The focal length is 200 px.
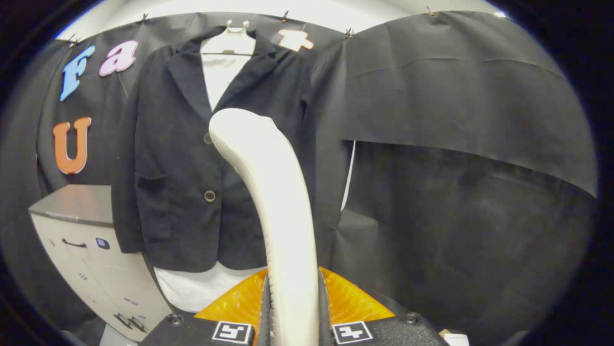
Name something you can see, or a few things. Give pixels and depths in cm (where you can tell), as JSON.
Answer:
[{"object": "white shirt hem", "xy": [203, 287], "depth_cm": 36.6}, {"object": "dark blazer", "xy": [184, 166], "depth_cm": 34.6}, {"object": "black cloth", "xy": [457, 147], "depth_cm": 46.5}, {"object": "white garment steamer", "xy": [273, 211]}, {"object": "pale cabinet", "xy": [89, 249]}]

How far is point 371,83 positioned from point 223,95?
0.695 m

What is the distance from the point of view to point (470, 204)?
1.603ft

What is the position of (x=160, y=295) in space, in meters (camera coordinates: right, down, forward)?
(-0.425, 0.398, 0.366)

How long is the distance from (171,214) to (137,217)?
0.285 feet

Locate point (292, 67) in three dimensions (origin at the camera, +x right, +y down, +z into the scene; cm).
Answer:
(-3.1, -29.1, 42.9)

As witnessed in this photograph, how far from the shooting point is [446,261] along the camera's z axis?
535 millimetres

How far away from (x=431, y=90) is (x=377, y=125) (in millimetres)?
298

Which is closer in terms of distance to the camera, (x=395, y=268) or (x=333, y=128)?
(x=395, y=268)

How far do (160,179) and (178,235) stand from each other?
135mm

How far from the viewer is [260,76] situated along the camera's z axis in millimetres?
382

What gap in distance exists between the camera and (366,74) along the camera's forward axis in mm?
828

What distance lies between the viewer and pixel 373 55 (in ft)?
2.539

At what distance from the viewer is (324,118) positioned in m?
1.018

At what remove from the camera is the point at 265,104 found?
1.340ft

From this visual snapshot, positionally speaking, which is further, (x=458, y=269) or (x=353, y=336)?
(x=458, y=269)

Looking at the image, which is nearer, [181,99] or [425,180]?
[181,99]

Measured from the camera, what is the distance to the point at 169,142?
32.7cm
